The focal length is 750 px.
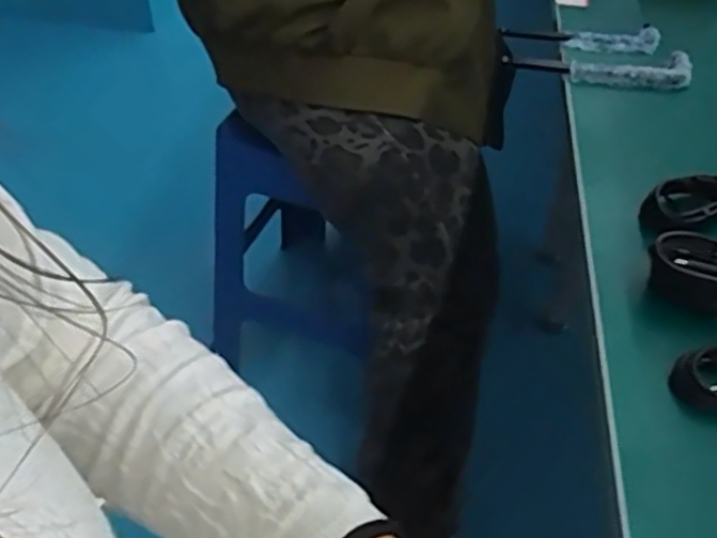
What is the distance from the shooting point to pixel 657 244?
45.7 centimetres

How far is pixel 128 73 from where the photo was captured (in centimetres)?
206.6

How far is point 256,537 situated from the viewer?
0.314 m

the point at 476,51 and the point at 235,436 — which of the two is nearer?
the point at 235,436

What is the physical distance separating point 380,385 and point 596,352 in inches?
20.11

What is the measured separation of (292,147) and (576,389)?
28.01 inches

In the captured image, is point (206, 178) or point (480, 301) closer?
point (480, 301)

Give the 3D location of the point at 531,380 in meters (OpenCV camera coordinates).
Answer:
(0.319, 0.204, 1.363)

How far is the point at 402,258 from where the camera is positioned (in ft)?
2.893

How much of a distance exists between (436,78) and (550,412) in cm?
71.6

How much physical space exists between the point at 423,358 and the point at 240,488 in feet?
1.901

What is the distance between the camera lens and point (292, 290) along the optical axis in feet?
5.078

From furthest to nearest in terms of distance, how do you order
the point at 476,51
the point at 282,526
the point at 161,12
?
1. the point at 161,12
2. the point at 476,51
3. the point at 282,526

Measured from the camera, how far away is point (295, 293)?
154.7 cm

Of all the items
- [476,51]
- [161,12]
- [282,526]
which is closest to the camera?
[282,526]

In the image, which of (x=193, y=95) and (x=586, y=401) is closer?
(x=586, y=401)

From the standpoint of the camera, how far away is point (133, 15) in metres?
2.050

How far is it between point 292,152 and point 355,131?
0.317 feet

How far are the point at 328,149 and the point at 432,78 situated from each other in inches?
5.84

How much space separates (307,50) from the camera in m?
0.870

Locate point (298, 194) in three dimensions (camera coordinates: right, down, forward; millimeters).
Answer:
(-78, -101, 1025)

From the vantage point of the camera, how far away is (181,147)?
2095mm

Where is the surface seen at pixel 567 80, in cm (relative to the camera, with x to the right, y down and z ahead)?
(18.9, -17.0, 66.2)
